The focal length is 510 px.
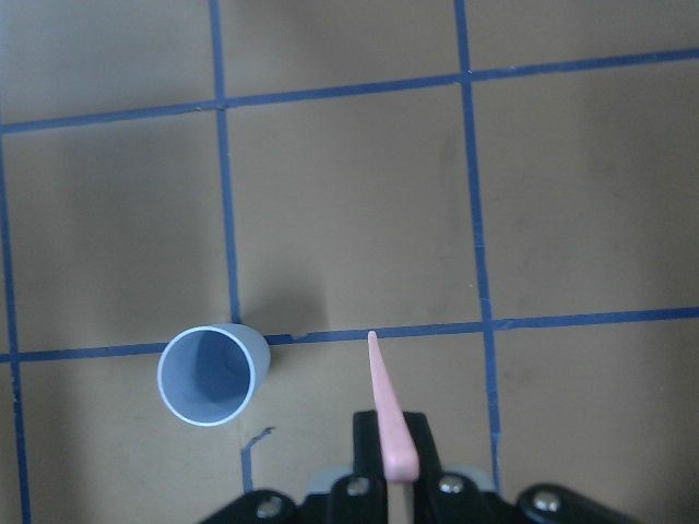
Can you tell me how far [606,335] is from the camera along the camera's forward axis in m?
0.47

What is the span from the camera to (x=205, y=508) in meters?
0.51

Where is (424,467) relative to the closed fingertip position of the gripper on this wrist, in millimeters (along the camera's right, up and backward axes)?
(6, 7, 36)

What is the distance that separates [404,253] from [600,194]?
0.19m

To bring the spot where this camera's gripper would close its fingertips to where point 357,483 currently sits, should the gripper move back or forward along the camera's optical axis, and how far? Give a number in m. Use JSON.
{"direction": "back", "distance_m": 0.046}

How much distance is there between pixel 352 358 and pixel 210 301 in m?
0.15

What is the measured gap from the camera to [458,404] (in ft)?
1.59

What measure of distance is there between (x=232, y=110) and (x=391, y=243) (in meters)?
0.21

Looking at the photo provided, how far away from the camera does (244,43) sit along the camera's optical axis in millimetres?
505

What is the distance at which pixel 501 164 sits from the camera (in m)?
0.48

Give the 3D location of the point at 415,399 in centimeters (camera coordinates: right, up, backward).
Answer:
(6.1, -13.2, -49.0)

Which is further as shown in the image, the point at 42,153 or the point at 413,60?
the point at 42,153

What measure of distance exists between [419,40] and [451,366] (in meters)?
0.31

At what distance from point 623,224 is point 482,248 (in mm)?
131

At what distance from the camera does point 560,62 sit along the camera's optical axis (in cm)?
47.7

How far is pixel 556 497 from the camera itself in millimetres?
104

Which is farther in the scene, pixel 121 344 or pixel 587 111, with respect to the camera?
pixel 121 344

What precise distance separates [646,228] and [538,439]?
0.22m

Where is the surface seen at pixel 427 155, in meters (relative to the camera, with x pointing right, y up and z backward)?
(0.073, 0.102, -0.488)

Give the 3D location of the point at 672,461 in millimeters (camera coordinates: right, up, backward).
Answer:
(298, -185, -469)

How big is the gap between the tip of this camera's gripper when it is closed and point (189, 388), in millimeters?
324

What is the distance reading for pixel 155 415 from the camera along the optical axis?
0.52m

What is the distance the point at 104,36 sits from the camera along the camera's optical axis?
518 mm

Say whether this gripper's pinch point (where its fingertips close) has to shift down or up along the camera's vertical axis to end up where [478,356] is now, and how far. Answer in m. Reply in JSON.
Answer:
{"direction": "down", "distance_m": 0.032}
